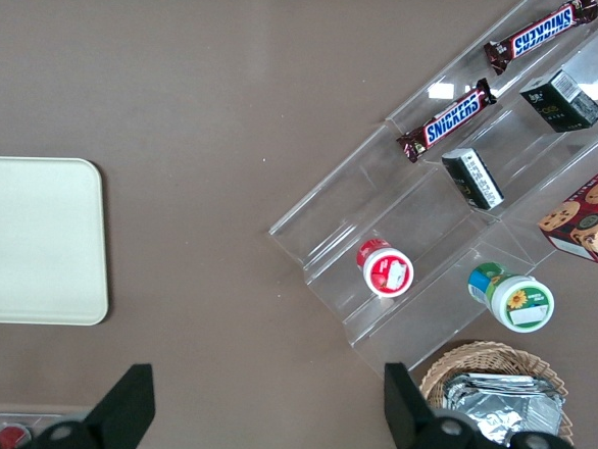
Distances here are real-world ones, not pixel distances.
point (337, 321) → point (273, 334) length: 10.2 centimeters.
camera depth of point (475, 383): 60.4 centimeters.
point (187, 332) z distance from camera: 64.4 centimeters.
